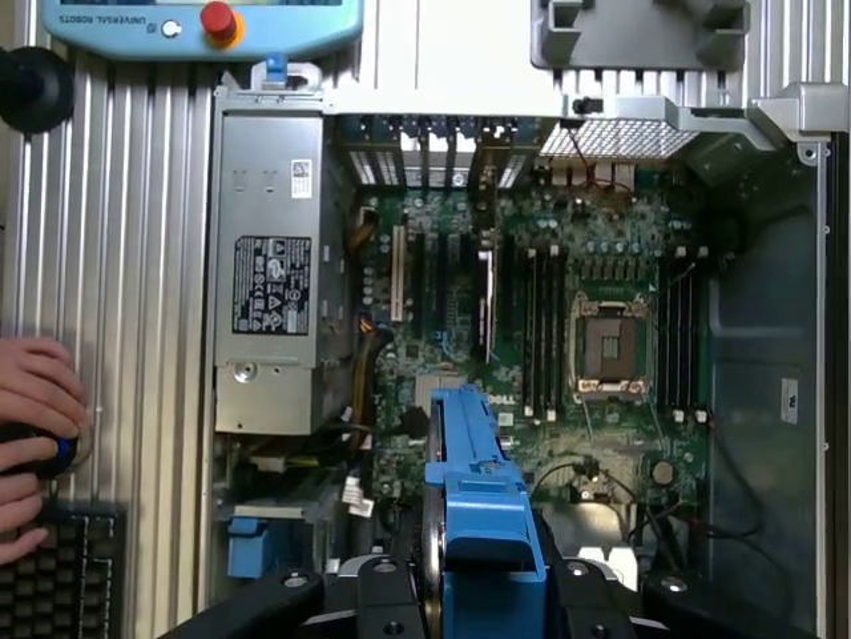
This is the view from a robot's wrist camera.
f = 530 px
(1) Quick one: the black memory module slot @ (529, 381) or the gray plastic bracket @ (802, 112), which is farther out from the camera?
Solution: the black memory module slot
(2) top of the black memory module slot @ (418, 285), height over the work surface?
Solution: approximately 24 mm
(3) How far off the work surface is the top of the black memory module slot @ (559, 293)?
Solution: approximately 24 mm
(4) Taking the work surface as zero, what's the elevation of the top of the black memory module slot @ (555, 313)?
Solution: approximately 34 mm
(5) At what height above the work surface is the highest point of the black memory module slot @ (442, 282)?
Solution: approximately 22 mm
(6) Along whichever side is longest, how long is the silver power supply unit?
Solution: approximately 208 mm
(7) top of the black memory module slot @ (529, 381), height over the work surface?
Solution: approximately 35 mm
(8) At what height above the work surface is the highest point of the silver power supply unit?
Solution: approximately 170 mm
